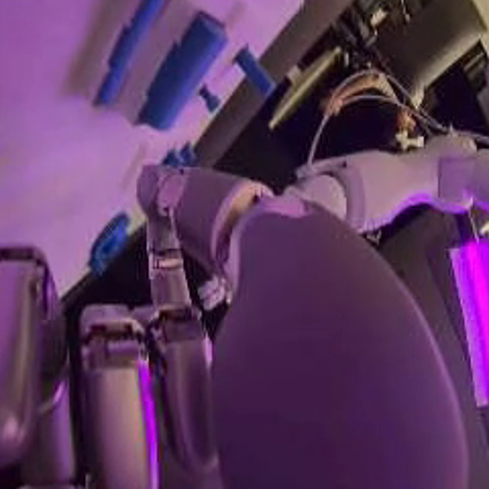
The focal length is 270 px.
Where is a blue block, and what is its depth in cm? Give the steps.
Position in the image: (180, 76)
Edges: (149, 125), (215, 20)
Size in the image = √((215 − 149)² + (125 − 20)²) = 124 px
True size ≈ 6.2 cm
Distance from the camera = focal length × true size ÷ size in the image = 270 × 6.2 ÷ 124 = 13.5 cm
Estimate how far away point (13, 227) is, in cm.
13.9
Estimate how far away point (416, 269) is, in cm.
216.6
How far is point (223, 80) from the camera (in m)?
0.26
